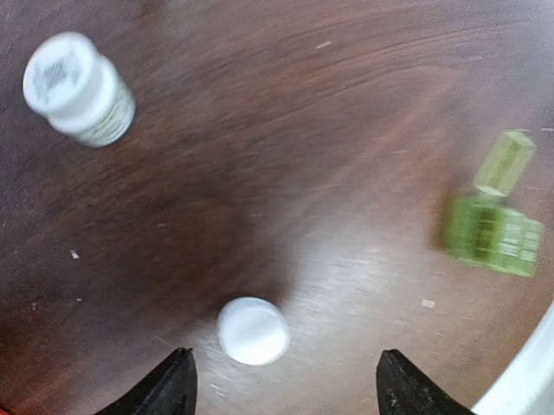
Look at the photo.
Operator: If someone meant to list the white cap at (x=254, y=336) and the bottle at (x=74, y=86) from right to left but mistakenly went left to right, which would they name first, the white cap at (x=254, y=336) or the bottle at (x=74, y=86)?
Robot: the bottle
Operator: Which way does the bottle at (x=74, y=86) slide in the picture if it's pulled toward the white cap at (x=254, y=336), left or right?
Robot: right
